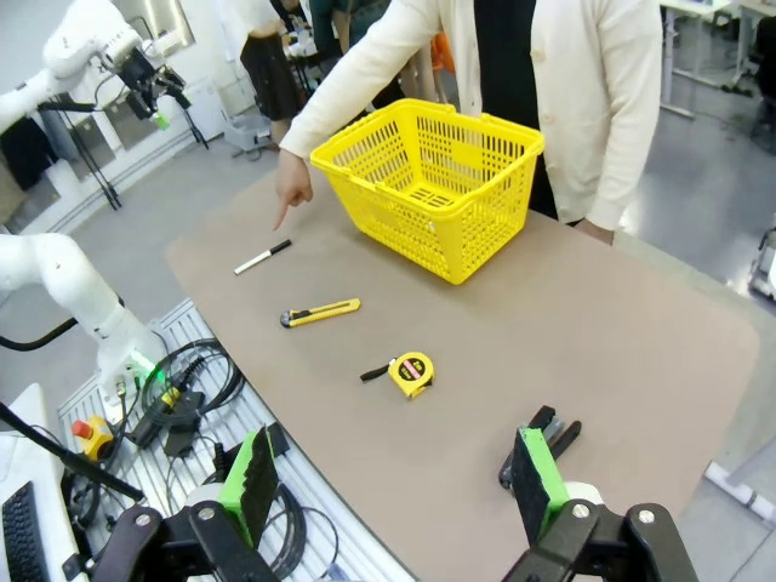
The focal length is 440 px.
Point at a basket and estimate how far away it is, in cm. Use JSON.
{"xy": [432, 181], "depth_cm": 90.9}
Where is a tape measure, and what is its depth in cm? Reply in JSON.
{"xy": [410, 370], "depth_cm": 61.6}
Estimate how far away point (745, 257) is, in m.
1.649
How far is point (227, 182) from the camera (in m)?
3.152
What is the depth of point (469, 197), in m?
0.566
